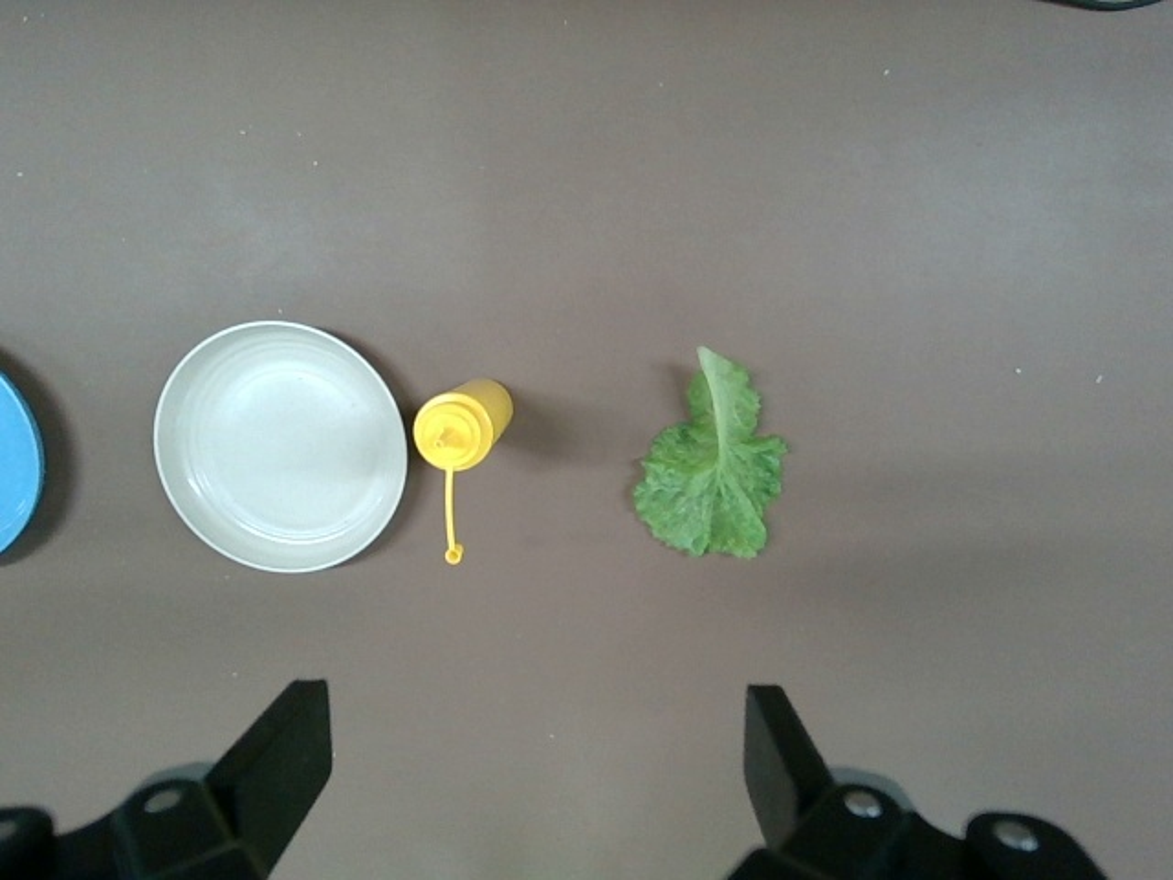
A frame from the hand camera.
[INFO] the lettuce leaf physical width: 0.11 m
